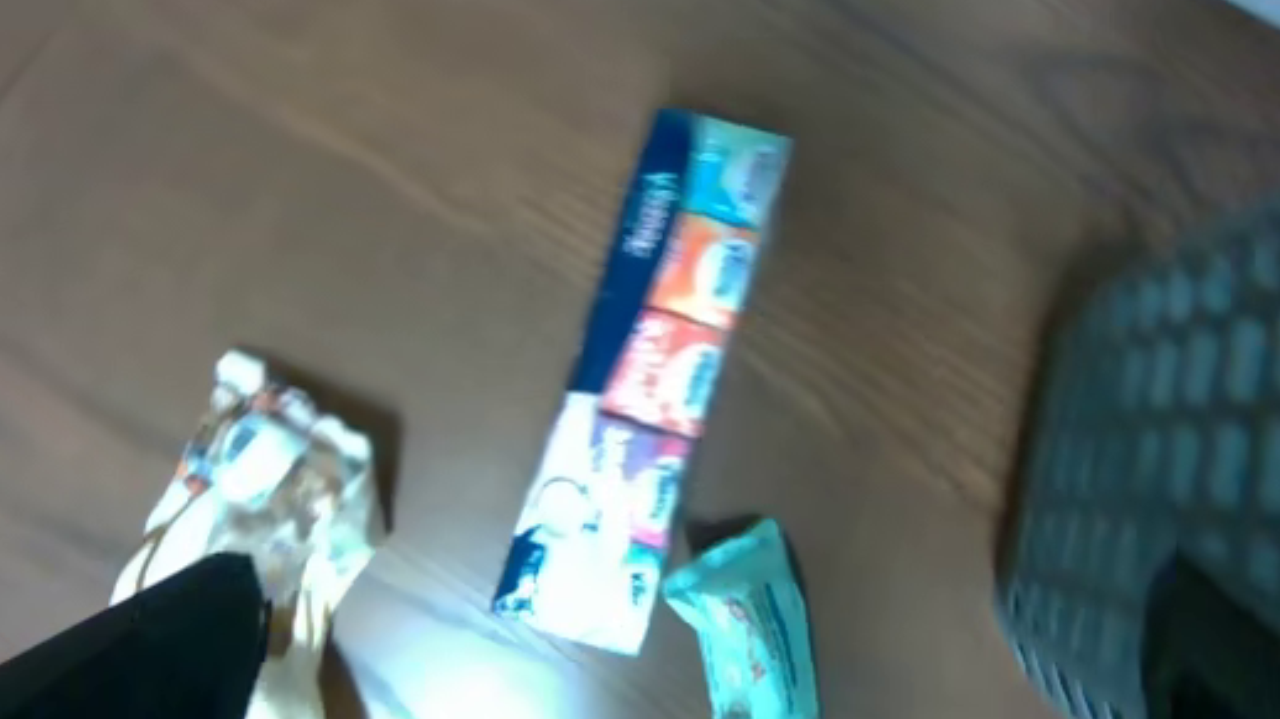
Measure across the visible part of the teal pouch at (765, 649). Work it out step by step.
Actual span: about 5.6 cm
Endpoints: (705, 669), (808, 635)
Span in pixels = sqrt((808 - 705)^2 + (669 - 635)^2) = 108 px
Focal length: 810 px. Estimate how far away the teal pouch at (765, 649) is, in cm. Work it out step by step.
Distance = focal length * actual span / span in pixels = 810 * 5.6 / 108 = 42.0 cm
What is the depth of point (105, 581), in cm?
42.9
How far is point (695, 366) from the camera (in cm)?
39.2
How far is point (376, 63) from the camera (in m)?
0.48
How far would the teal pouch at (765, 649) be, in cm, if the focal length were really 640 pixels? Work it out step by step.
Distance = focal length * actual span / span in pixels = 640 * 5.6 / 108 = 33.2 cm
